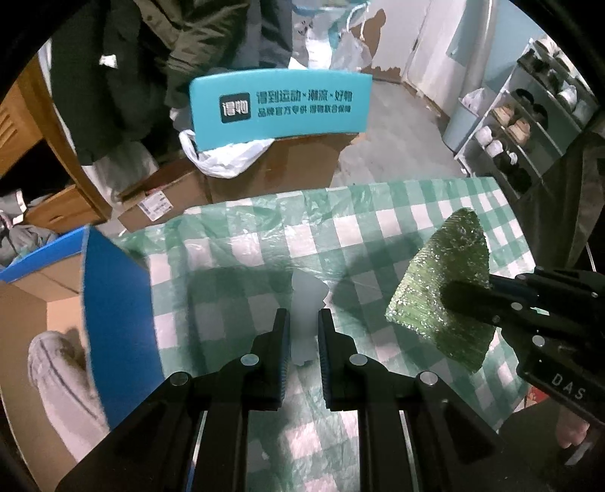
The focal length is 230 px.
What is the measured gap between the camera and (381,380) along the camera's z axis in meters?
0.07

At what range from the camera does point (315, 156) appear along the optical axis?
498 millimetres

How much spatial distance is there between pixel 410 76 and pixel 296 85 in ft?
5.21

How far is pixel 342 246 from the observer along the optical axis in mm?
261

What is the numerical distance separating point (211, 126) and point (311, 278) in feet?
1.12

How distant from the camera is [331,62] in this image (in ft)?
1.10

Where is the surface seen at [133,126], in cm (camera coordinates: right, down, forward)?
(-32.7, -25.1, 31.2)

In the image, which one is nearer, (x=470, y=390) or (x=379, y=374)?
(x=379, y=374)

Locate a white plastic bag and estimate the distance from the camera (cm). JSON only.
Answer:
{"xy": [223, 159], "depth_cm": 36.7}

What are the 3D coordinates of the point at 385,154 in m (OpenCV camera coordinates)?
(0.359, -0.432, 0.880)

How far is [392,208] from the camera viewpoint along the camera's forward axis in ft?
0.94

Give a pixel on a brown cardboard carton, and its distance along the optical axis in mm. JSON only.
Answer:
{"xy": [287, 163], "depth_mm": 482}

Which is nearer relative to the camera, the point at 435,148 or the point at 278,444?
the point at 278,444

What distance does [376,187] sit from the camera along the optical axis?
281mm

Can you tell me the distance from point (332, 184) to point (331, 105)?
40.2 centimetres

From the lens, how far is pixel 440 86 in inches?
41.28

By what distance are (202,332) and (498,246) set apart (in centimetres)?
45.6

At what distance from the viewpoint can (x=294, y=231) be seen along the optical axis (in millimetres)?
255

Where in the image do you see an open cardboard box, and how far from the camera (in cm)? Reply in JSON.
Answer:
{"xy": [117, 303], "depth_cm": 13.8}

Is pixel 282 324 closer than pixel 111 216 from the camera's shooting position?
Yes

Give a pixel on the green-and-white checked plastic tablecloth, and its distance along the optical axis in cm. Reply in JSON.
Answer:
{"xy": [265, 242], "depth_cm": 24.4}

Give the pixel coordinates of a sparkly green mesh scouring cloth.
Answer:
(422,287)
